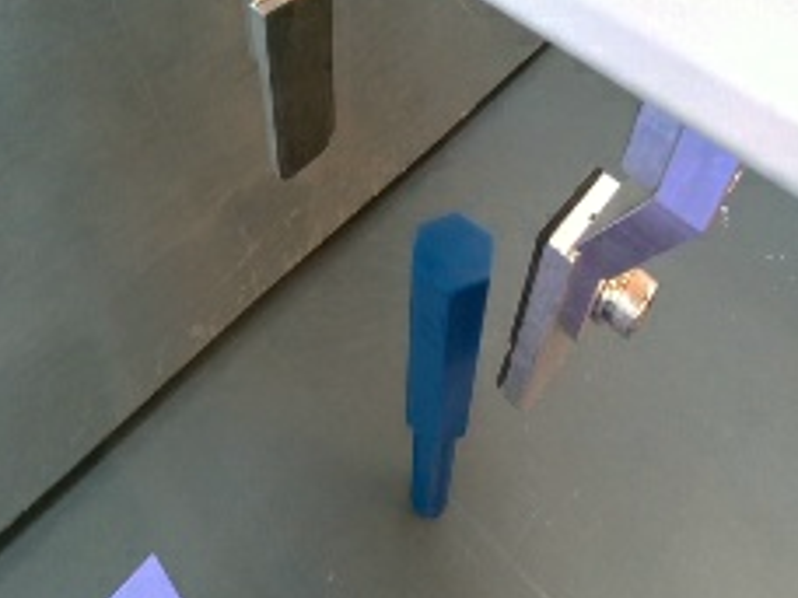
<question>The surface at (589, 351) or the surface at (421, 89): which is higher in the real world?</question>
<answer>the surface at (421, 89)</answer>
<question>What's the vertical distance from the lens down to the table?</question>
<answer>approx. 19.8 centimeters</answer>
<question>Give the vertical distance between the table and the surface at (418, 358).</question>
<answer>approx. 7.4 centimeters</answer>
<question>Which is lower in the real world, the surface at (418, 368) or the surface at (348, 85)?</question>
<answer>the surface at (348, 85)</answer>
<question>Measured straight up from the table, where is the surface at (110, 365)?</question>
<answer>approx. 2.3 centimeters</answer>
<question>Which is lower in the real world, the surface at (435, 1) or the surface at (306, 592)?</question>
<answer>the surface at (306, 592)</answer>
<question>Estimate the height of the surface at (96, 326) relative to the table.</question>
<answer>approx. 3.2 centimeters</answer>
